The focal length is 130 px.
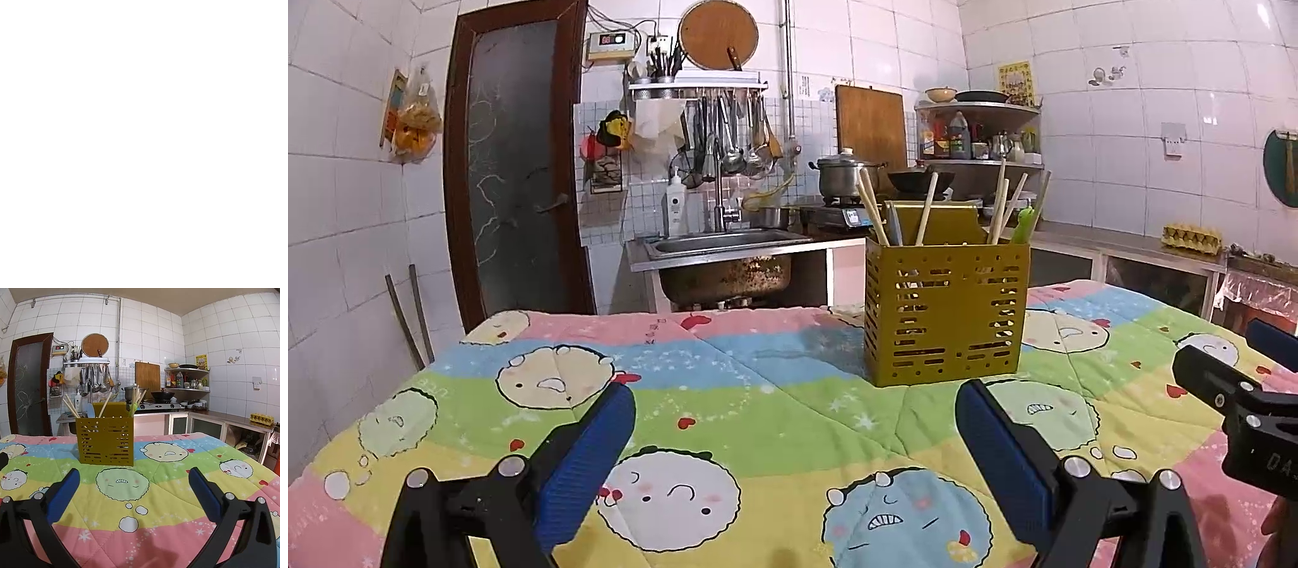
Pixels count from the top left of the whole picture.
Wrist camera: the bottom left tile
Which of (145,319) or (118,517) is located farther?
(145,319)

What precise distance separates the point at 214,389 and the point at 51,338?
248.3cm

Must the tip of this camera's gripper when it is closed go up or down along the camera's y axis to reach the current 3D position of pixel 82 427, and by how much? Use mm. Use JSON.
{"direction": "up", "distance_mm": 41}

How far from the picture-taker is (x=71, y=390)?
4.801 ft

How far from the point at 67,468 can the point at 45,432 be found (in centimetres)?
152.5

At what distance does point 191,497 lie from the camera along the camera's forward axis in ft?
0.695

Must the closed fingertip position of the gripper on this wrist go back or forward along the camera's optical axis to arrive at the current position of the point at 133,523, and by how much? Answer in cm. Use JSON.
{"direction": "forward", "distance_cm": 3.3}

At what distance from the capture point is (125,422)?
32.3 cm

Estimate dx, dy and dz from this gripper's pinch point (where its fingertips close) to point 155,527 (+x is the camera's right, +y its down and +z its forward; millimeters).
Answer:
(29, 107, 26)

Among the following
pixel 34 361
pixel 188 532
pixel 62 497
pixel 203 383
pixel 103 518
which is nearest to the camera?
pixel 62 497

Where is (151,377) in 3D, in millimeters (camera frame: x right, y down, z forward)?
(188, -779, 1926)

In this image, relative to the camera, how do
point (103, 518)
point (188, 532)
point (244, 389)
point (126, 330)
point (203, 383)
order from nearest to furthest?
point (188, 532)
point (103, 518)
point (244, 389)
point (126, 330)
point (203, 383)

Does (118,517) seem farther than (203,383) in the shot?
No

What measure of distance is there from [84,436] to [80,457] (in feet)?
0.208

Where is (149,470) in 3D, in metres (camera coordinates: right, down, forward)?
(0.024, 0.104, 0.316)

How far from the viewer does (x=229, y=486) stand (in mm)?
216

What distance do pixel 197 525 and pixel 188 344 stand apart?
2.711m

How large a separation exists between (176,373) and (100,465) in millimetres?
2071

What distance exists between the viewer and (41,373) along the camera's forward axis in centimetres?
122.6

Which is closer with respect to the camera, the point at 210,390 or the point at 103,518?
the point at 103,518

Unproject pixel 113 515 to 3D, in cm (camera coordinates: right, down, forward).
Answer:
(-4.0, 14.0, 17.5)

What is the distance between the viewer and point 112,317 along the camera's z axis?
4.725 feet

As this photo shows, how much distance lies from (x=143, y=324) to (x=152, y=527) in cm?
238.7

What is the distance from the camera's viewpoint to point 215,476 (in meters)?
0.259

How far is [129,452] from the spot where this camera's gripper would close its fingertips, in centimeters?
21.2

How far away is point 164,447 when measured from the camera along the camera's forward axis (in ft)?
1.462

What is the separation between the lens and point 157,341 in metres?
1.866
